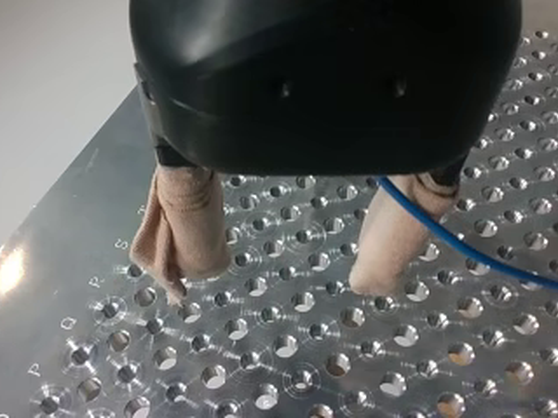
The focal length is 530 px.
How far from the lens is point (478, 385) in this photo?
0.185 metres

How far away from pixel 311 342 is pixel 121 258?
0.289 feet

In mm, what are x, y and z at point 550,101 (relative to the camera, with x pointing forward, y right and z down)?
(275, 138, -54)

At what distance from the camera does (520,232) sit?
22.5cm

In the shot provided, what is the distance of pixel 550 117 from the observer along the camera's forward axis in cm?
27.2

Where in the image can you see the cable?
[501, 265]

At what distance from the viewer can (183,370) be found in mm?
191

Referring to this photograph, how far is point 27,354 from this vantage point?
19.7 cm

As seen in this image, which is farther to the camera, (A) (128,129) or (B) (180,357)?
(A) (128,129)

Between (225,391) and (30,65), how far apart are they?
237 mm

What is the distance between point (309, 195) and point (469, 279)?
3.02 inches

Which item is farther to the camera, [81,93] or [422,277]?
[81,93]

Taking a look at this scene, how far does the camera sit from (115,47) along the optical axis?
0.325 meters

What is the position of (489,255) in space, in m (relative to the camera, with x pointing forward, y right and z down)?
(0.218, 0.086, 0.019)

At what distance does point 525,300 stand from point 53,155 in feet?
0.740

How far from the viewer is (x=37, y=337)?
20.1 cm

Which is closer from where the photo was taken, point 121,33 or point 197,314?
point 197,314

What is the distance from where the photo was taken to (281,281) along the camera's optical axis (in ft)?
0.702
